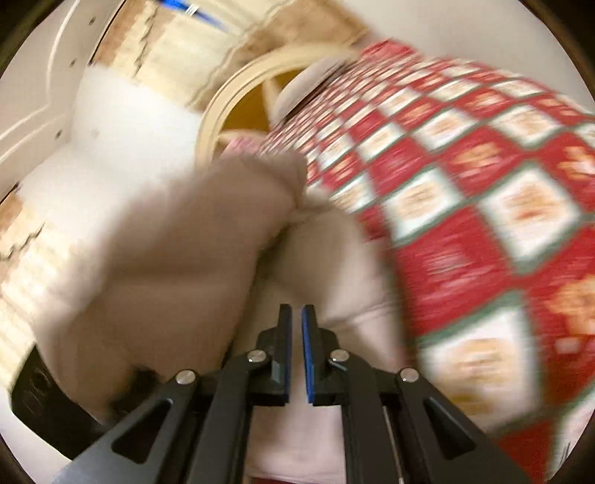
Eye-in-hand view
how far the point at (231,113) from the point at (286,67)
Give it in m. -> 0.57
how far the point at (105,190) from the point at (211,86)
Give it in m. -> 1.49
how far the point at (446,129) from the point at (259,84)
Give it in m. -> 1.63
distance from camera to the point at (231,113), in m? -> 1.51
